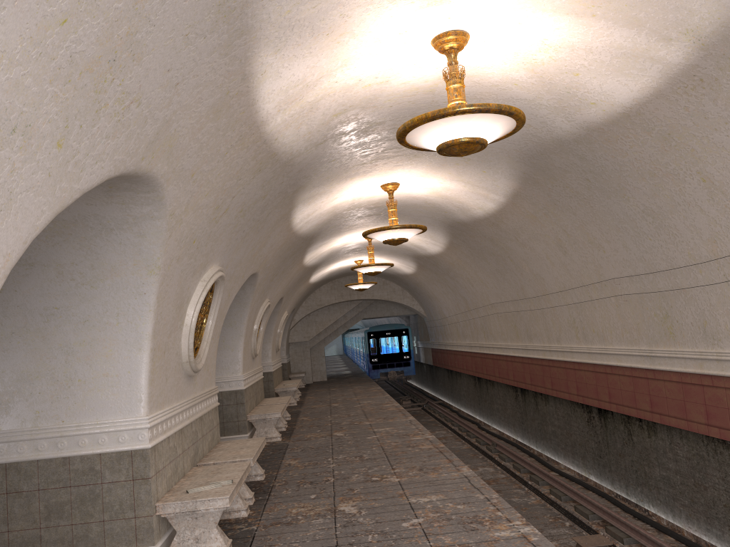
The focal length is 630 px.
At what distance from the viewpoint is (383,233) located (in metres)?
9.44

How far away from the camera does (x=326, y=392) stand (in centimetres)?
2022

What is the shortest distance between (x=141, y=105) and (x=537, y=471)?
9.68 meters

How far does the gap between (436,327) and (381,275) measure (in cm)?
279

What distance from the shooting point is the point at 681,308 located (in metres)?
7.09

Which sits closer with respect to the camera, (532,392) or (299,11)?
(299,11)

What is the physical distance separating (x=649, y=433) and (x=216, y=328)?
5.89 metres

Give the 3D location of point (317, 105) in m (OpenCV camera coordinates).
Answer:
(-0.41, -1.47, 5.52)

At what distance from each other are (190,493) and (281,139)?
324cm

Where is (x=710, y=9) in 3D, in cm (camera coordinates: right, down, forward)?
(225, -172, 411)

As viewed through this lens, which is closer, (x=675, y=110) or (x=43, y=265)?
(x=43, y=265)

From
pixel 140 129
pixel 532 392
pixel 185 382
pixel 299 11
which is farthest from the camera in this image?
pixel 532 392

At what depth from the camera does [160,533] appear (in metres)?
5.30

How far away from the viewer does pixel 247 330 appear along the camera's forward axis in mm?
11485

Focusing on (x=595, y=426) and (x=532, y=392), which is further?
(x=532, y=392)

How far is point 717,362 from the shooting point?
21.7 feet

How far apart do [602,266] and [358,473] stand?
14.0ft

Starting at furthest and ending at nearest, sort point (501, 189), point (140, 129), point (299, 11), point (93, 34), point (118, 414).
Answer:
1. point (501, 189)
2. point (118, 414)
3. point (299, 11)
4. point (140, 129)
5. point (93, 34)

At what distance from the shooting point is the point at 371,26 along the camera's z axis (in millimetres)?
4500

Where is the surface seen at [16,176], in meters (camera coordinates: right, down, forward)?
(-1.43, -0.40, 2.60)

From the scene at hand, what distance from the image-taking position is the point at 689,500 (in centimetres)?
757

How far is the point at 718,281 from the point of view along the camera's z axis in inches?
249

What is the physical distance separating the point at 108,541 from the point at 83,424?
3.15 ft
